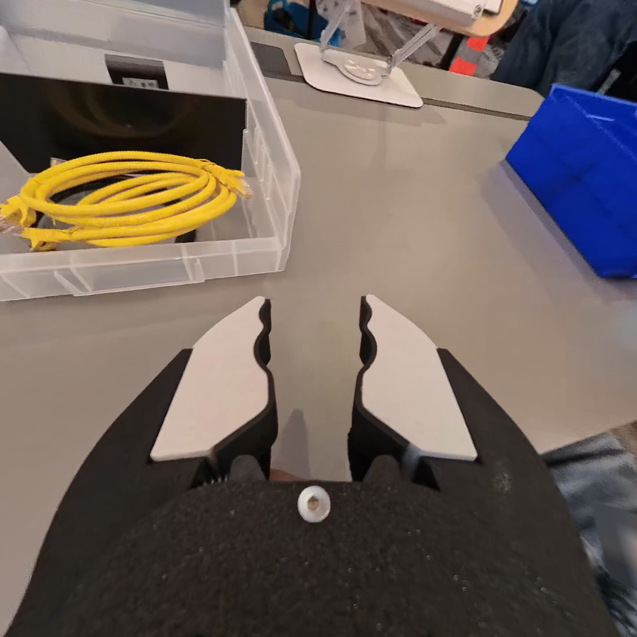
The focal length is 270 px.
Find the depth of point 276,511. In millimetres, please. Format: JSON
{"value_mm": 48}

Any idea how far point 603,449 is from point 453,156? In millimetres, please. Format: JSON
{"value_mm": 456}

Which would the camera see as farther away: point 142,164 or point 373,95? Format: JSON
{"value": "point 373,95"}

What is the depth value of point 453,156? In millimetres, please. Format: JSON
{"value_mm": 435}

